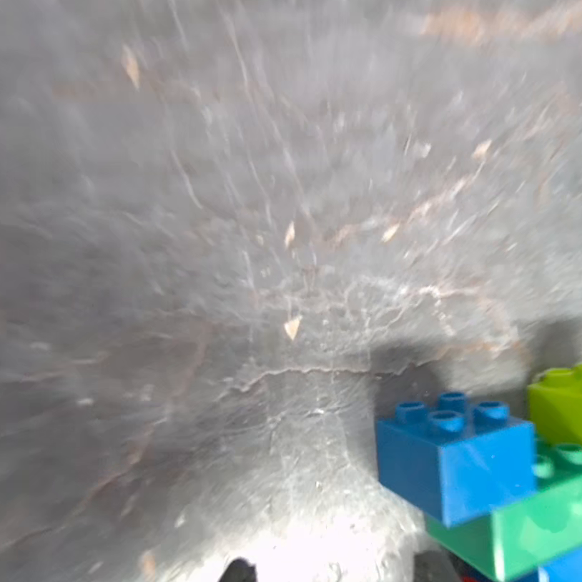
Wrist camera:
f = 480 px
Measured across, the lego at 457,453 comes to 1.8 inches.
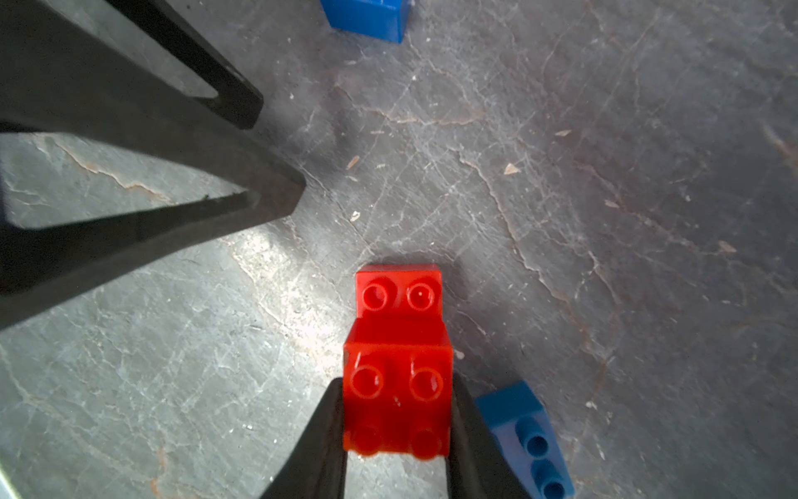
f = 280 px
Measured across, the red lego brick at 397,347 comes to 1.3 inches.
